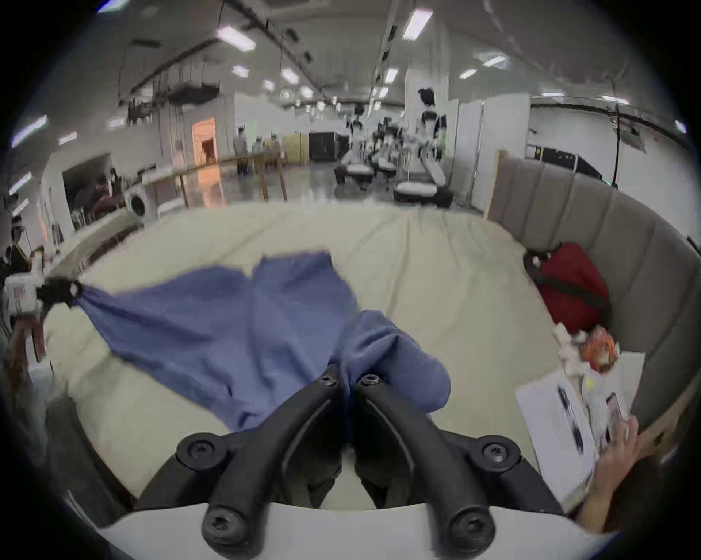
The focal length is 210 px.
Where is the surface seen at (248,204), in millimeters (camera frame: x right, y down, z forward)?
(-538, -400, 959)

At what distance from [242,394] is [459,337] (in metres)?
0.325

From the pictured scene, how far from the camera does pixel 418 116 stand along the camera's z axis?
5.758ft

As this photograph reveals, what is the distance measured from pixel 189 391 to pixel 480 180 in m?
3.425

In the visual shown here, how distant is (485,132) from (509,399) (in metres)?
3.321

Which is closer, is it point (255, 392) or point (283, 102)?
point (255, 392)

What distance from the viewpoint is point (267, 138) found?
5079mm

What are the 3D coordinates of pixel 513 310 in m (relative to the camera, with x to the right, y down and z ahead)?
(0.349, 0.066, 0.351)

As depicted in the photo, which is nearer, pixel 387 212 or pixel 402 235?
pixel 402 235

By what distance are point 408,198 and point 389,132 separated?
88.5 centimetres

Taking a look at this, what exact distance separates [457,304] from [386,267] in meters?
0.180

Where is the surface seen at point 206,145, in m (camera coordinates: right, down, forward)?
(-4.911, -4.600, 4.917)

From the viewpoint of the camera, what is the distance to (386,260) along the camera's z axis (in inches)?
19.54

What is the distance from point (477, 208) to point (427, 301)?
3.008m

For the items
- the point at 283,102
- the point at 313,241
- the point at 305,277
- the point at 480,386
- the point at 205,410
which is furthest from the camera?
the point at 283,102

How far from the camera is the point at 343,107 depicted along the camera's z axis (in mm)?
5502

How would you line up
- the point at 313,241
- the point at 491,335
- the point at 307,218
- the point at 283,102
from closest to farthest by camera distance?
the point at 491,335 < the point at 313,241 < the point at 307,218 < the point at 283,102

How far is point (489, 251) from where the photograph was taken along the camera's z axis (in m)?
0.565

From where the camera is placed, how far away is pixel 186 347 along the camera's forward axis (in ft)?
0.779

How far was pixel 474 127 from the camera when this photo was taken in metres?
2.206

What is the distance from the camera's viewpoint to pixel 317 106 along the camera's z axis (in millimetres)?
5453

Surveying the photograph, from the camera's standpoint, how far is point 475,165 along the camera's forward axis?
243.0 centimetres

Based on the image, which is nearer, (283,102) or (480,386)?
(480,386)
